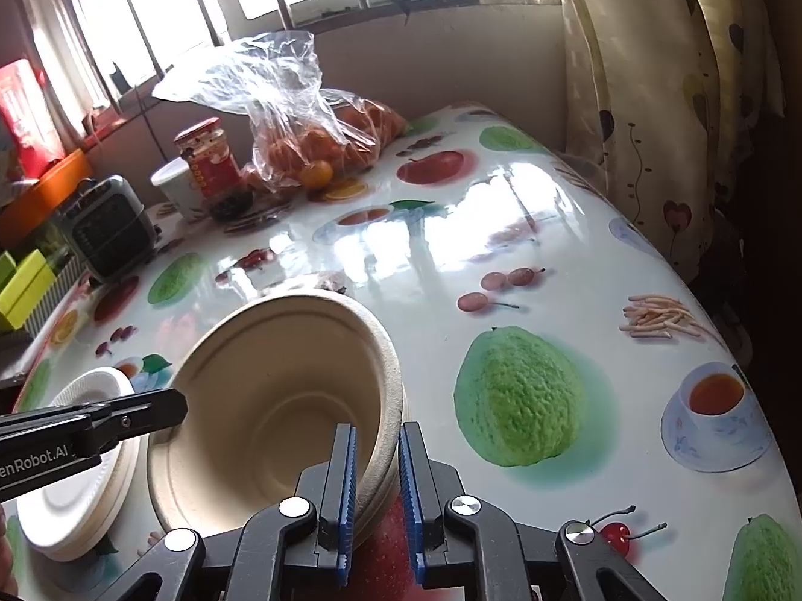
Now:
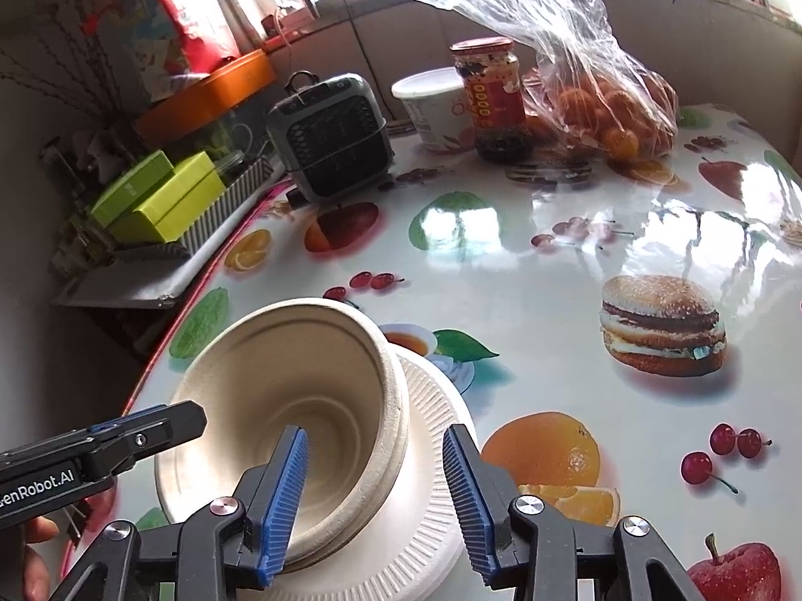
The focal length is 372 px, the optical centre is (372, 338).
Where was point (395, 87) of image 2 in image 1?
[154, 177]
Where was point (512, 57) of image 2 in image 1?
[219, 132]
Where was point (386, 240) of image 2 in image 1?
[135, 302]
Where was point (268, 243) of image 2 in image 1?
[75, 319]
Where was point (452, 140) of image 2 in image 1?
[197, 210]
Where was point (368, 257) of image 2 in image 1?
[123, 317]
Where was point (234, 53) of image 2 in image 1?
[60, 155]
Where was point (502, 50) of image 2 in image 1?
[206, 131]
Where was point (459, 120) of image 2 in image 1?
[197, 194]
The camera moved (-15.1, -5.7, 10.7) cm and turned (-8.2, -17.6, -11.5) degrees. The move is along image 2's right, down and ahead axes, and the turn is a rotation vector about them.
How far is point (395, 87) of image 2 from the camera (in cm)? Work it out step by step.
Same point in image 1: (154, 177)
Lens distortion: too large to triangulate
Depth ≈ 37.0 cm
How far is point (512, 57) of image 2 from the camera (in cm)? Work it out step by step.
Same point in image 1: (219, 132)
Lens distortion: too large to triangulate
Depth ≈ 26.4 cm
